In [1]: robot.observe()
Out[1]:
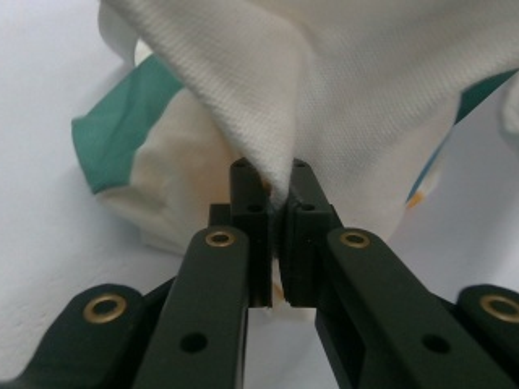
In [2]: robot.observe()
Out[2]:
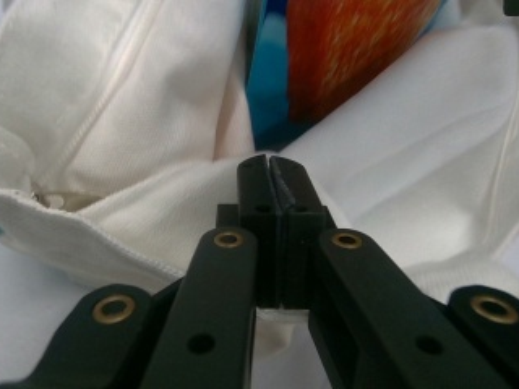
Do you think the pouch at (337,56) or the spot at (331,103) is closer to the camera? the pouch at (337,56)
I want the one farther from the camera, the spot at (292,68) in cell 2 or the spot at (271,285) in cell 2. the spot at (292,68) in cell 2
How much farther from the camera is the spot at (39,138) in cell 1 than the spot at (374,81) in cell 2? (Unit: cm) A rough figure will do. 3 centimeters
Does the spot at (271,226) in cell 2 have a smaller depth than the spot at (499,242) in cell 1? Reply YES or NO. YES
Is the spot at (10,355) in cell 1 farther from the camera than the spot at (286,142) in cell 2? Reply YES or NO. NO
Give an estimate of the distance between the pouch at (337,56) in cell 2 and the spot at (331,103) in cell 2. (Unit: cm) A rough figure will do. 3 centimeters
